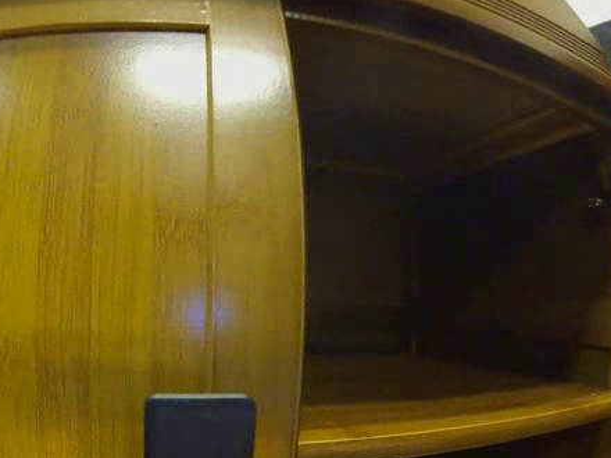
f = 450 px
The estimated depth of the point at <279, 428> from the camera is 5.7 in.
The estimated depth of the point at <154, 160> from the camera is 5.8 in.
The estimated depth of the point at <120, 249> from the camera is 5.4 in.
